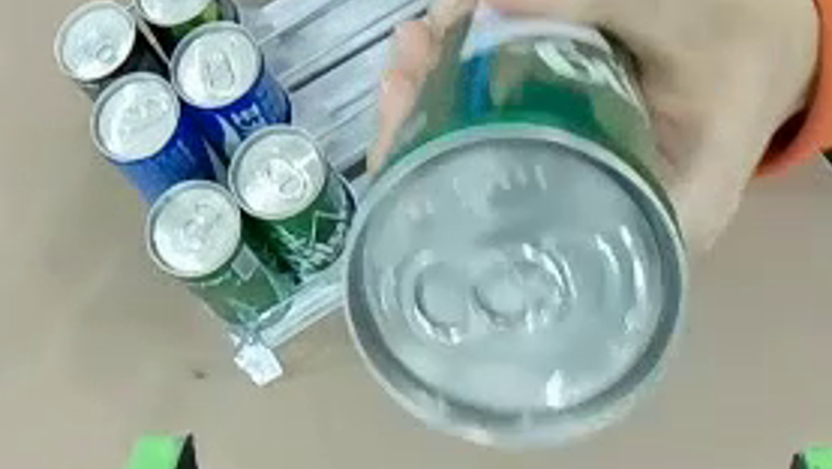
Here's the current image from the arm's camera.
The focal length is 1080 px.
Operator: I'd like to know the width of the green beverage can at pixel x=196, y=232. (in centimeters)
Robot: 4.4 cm
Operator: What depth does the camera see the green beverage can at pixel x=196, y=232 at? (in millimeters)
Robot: 545 mm
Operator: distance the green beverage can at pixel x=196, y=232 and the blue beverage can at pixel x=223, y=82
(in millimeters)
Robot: 86 mm
